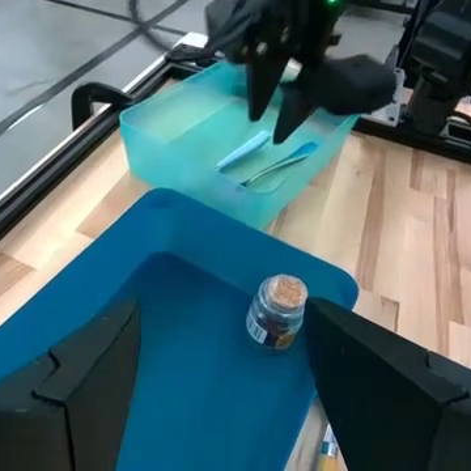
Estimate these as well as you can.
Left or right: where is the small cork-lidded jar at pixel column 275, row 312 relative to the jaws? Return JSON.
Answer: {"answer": "right"}
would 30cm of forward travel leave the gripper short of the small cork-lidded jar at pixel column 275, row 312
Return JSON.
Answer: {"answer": false}
